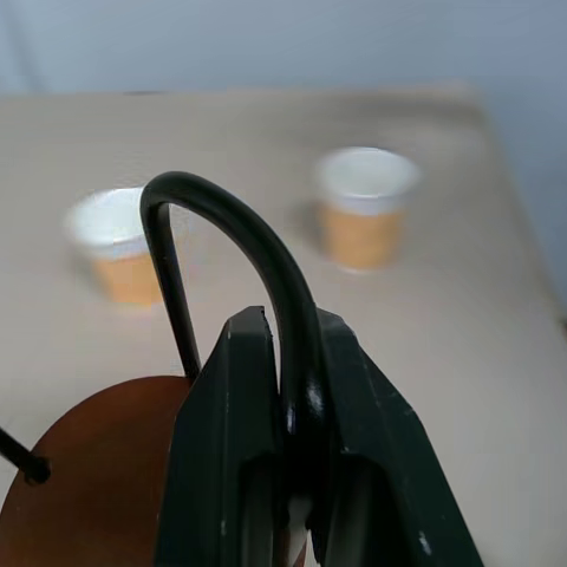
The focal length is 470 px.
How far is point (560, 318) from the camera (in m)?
0.342
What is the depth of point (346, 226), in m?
0.361
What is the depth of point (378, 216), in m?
0.355
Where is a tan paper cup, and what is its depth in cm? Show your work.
Location: (366, 182)
Opposite edges: (339, 265), (377, 149)
Span in pixels = sqrt((377 - 339)^2 + (265 - 149)^2) = 122 px
Real span: about 10.0 cm
Distance = focal length * real span / span in pixels = 470 * 10.0 / 122 = 38.5 cm
